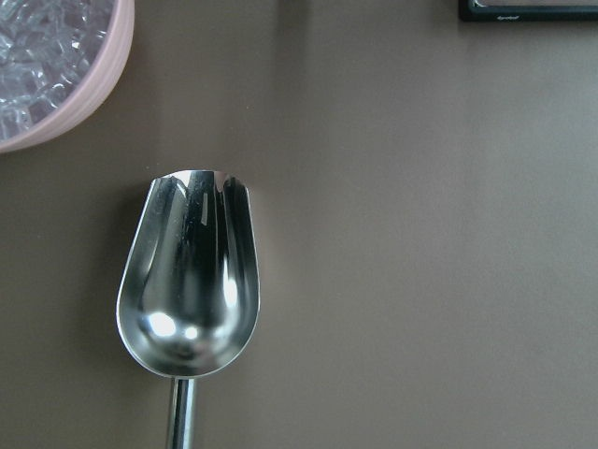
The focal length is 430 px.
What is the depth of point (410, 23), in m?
0.33
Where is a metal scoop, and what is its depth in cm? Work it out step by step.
Location: (188, 306)
Edge pixels: (120, 291), (254, 325)
Apparent size = √((254 - 120)² + (325 - 291)²) = 138 px
True size ≈ 9.6 cm
Depth = focal length × true size / apparent size = 430 × 9.6 / 138 = 29.9 cm
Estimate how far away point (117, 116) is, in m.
0.33
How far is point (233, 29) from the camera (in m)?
0.33
